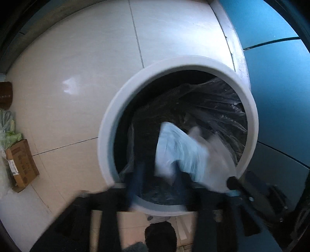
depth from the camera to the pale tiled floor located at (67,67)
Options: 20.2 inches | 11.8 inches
11.8 inches
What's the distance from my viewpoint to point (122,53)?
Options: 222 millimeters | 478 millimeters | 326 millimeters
326 millimeters
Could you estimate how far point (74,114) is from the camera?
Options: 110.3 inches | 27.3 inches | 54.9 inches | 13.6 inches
13.6 inches
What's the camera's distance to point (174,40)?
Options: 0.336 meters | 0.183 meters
0.336 meters
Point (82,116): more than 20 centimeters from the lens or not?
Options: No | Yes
Yes
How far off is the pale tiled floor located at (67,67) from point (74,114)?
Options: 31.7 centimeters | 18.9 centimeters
18.9 centimeters
